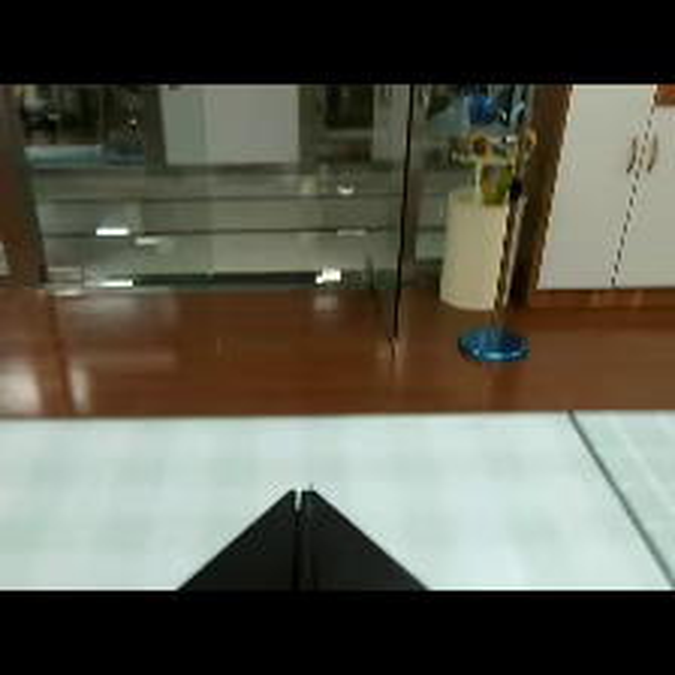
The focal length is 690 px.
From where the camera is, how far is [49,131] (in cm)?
249.2

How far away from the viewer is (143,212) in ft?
8.714

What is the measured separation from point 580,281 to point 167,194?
1568 millimetres

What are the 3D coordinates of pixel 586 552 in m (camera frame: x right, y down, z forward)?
(0.215, 0.130, 0.507)

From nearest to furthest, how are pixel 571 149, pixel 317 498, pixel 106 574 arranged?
1. pixel 317 498
2. pixel 106 574
3. pixel 571 149

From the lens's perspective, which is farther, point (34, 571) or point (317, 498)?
point (34, 571)

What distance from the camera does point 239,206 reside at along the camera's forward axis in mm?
2676

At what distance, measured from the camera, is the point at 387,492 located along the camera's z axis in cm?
56.7

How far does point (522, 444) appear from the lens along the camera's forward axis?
0.630 meters

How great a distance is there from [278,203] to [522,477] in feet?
7.368

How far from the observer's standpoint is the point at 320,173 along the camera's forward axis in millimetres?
2650

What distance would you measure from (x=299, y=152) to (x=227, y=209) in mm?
351

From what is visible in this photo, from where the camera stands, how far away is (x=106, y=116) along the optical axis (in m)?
2.491

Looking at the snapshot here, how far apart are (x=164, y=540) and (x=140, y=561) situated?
0.025m

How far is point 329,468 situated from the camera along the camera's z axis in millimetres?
595

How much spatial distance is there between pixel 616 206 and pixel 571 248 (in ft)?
0.638

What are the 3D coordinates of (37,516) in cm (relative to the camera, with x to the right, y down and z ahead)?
(-19.8, 11.0, 53.8)

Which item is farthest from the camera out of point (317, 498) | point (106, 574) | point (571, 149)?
point (571, 149)

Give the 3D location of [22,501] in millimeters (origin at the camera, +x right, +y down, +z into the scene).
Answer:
(-216, 101, 554)

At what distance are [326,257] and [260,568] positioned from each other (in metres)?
2.716

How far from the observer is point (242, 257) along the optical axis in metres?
2.767

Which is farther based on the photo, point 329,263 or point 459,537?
point 329,263
